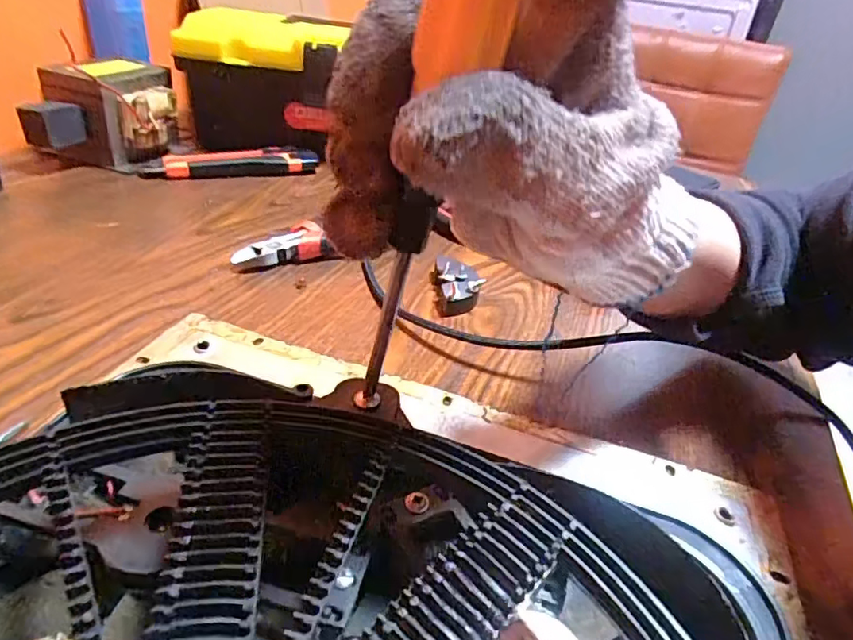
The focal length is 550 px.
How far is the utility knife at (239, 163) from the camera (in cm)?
53.9
